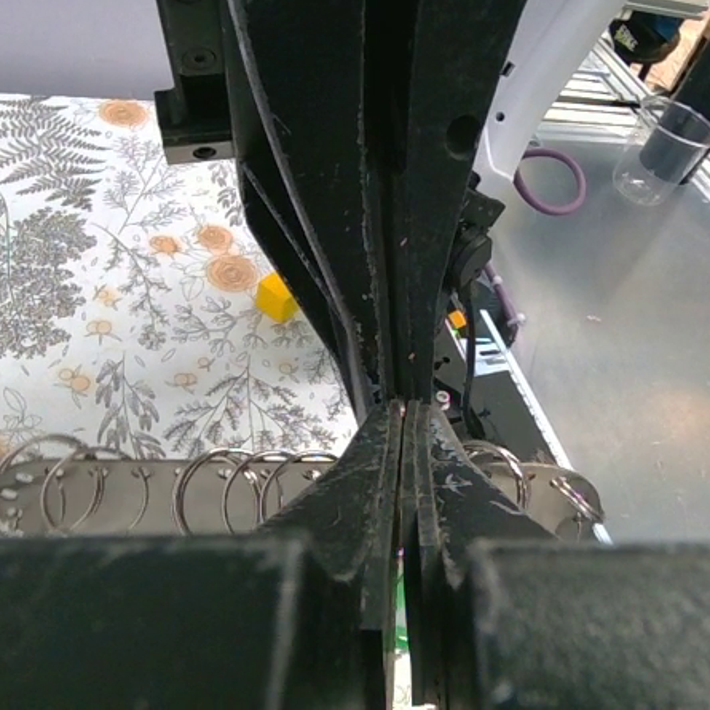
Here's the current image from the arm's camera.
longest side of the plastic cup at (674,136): 110 mm.
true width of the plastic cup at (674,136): 76 mm.
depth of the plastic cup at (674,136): 681 mm.
